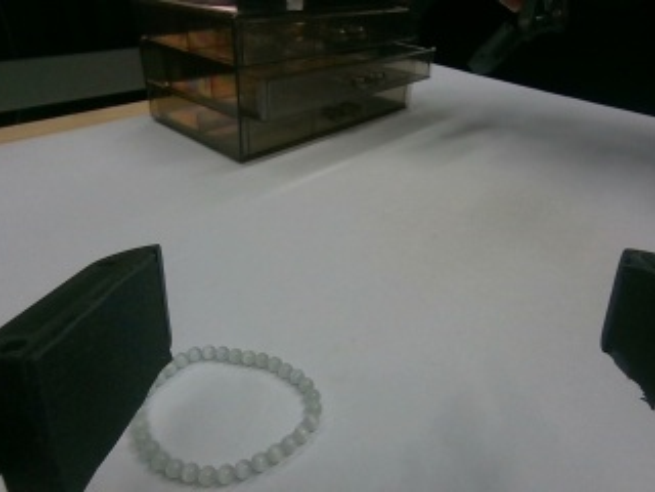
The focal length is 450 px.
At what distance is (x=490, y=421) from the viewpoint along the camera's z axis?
171 millimetres

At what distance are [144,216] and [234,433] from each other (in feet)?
0.552

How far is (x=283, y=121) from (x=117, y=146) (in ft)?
0.447

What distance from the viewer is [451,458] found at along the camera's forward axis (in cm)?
15.8

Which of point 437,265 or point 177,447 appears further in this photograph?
point 437,265

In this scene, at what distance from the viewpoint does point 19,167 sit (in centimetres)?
32.8

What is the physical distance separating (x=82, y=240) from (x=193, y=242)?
61 mm

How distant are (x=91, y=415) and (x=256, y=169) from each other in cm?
29.0

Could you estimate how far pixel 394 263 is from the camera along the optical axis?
0.834ft

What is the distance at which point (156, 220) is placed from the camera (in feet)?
0.913

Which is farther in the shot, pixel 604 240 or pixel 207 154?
pixel 207 154

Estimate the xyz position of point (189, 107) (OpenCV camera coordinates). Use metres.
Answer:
(-0.114, -0.115, 0.372)

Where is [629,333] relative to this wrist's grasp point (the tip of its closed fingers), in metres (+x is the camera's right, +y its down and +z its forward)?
(0.040, 0.008, -0.036)

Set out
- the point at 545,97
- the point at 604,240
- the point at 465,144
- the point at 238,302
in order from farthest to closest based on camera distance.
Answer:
the point at 545,97 → the point at 465,144 → the point at 604,240 → the point at 238,302

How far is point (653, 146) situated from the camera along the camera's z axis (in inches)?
17.32

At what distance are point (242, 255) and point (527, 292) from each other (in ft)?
0.520

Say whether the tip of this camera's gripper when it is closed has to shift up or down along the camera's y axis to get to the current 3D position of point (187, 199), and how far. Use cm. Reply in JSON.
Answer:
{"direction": "up", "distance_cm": 3.9}

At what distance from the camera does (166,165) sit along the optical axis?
344mm

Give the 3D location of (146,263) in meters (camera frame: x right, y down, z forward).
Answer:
(-0.033, 0.003, 0.083)

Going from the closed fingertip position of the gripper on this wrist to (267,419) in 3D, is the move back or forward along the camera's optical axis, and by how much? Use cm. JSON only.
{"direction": "forward", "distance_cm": 5.5}

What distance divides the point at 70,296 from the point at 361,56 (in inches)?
15.24

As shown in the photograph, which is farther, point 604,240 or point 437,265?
point 604,240

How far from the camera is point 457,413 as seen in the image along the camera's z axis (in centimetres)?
17.3

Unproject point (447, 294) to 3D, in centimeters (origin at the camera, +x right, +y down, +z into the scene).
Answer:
(6.4, 2.5, 23.4)

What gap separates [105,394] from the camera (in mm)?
72

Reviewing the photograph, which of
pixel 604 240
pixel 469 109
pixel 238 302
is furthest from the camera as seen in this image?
pixel 469 109

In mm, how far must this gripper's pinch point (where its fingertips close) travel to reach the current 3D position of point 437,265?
149
